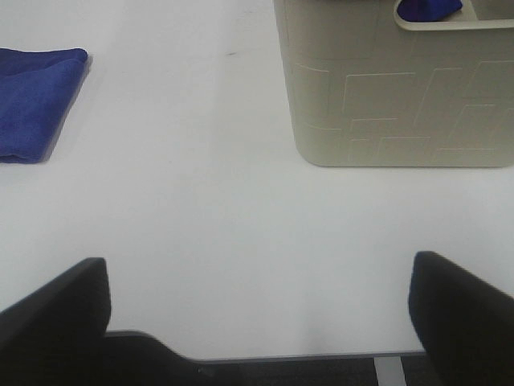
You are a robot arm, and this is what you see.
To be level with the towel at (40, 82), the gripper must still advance 375mm.
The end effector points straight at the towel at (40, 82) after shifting 239mm left and 10mm up.
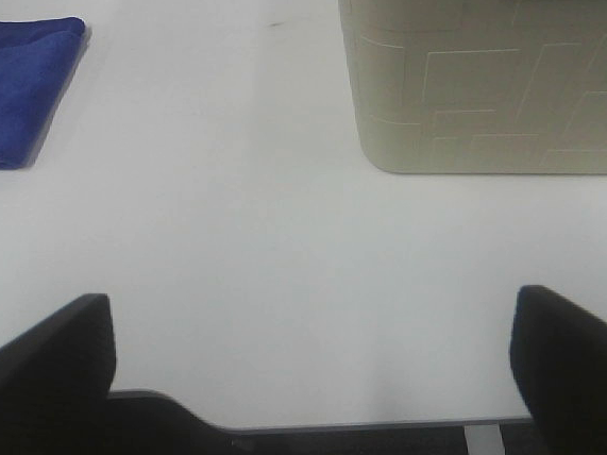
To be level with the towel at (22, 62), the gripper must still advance 376mm.
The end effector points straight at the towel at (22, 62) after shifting 239mm left and 10mm up.
